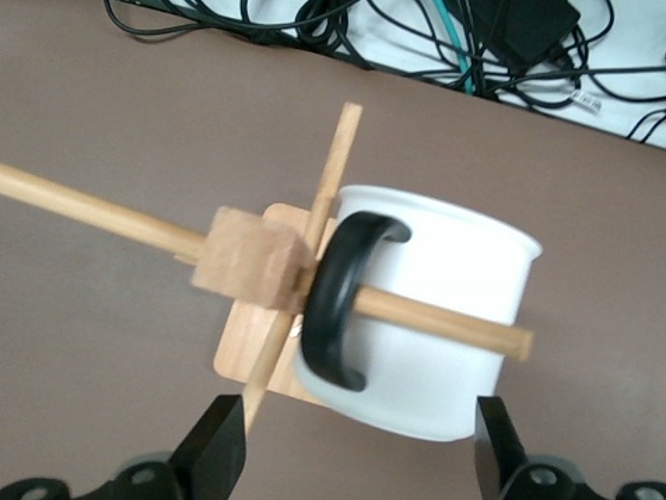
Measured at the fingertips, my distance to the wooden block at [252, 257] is 63 mm.
